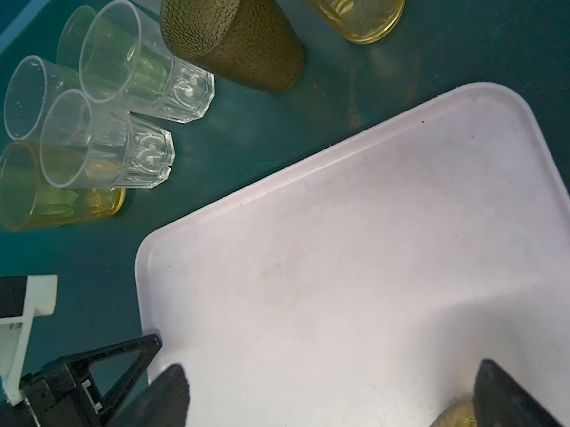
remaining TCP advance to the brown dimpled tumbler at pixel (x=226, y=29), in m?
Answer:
0.17 m
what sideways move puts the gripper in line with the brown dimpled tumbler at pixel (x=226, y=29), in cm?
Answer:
Left 6 cm
